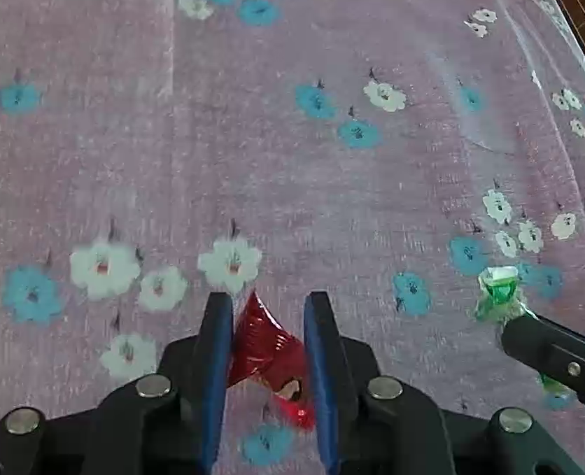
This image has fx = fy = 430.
camera to the purple flowered cloth at (199, 129) distance pls
I need it in m. Format: JSON

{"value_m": 0.18}

the depth at the red foil snack packet at (262, 347)? I need it in m. Format: JSON

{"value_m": 0.13}

What's the as-the-crow-flies distance from the red foil snack packet at (262, 347) to the purple flowered cloth at (199, 129)? I need it in m. Format: JSON

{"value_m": 0.10}

If you stretched a string from point (292, 442) straight to point (68, 368), how long would it be? I need it in m. Format: JSON

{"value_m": 0.09}

Please tell me the depth of point (292, 442) as seen from the camera. I need it in m. Format: JSON

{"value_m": 0.15}

How far is it from point (316, 23) over to point (153, 419)? I need it in m. Format: JSON

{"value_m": 0.24}

Measure point (163, 102) to point (143, 424), straight line. I need it in m. Format: JSON

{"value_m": 0.15}

Would you say point (196, 417) is behind point (163, 102), depth-wise, from the camera's view? Format: JSON

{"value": false}

